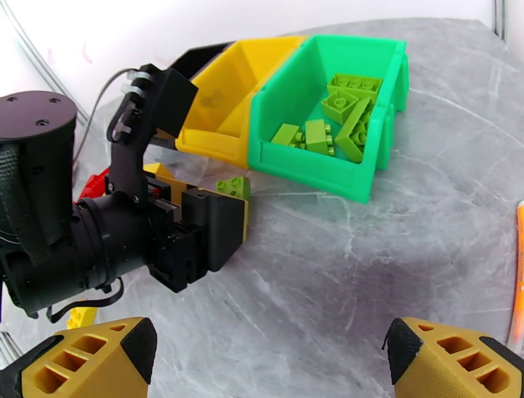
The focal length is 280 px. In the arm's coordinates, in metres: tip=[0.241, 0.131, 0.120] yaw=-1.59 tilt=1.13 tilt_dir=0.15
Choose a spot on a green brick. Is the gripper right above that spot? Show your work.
Green brick: at (337, 107)
Spot straight below the gripper: (325, 352)
Gap right in the image ≈ 0.047 m
Gap up in the image ≈ 0.234 m
Image right, in the arm's axes = (cos(yaw), sin(yaw)) = (cos(-1.59), sin(-1.59)) = (-0.019, -1.000)
Image up, in the arm's axes = (-sin(yaw), cos(yaw)) = (1.000, -0.019)
Move = gap right × image right + gap up × image up = 0.047 × (-0.019, -1.000) + 0.234 × (1.000, -0.019) = (0.233, -0.051) m
New position = tip + move = (0.241, 0.131) + (0.233, -0.051) = (0.474, 0.080) m
Length of the move = √(0.233² + (-0.051)²) = 0.239 m
Lined up (within 0.02 m)? 0.239 ≥ 0.02, so no
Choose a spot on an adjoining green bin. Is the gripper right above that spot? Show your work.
Adjoining green bin: at (290, 98)
Spot straight below the gripper: (325, 352)
Gap right in the image ≈ 0.001 m
Gap up in the image ≈ 0.234 m
Image right, in the arm's axes = (cos(yaw), sin(yaw)) = (cos(-1.59), sin(-1.59)) = (-0.019, -1.000)
Image up, in the arm's axes = (-sin(yaw), cos(yaw)) = (1.000, -0.019)
Move = gap right × image right + gap up × image up = 0.001 × (-0.019, -1.000) + 0.234 × (1.000, -0.019) = (0.234, -0.005) m
New position = tip + move = (0.241, 0.131) + (0.234, -0.005) = (0.475, 0.126) m
Length of the move = √(0.234² + (-0.005)²) = 0.234 m
Lined up (within 0.02 m)? 0.234 ≥ 0.02, so no
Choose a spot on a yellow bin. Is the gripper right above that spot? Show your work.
Yellow bin: at (209, 116)
Spot straight below the gripper: (325, 352)
Gap right in the image ≈ -0.113 m
Gap up in the image ≈ 0.281 m
Image right, in the arm's axes = (cos(yaw), sin(yaw)) = (cos(-1.59), sin(-1.59)) = (-0.019, -1.000)
Image up, in the arm's axes = (-sin(yaw), cos(yaw)) = (1.000, -0.019)
Move = gap right × image right + gap up × image up = -0.113 × (-0.019, -1.000) + 0.281 × (1.000, -0.019) = (0.283, 0.108) m
New position = tip + move = (0.241, 0.131) + (0.283, 0.108) = (0.524, 0.239) m
Length of the move = √(0.283² + 0.108²) = 0.303 m
Lined up (within 0.02 m)? 0.303 ≥ 0.02, so no
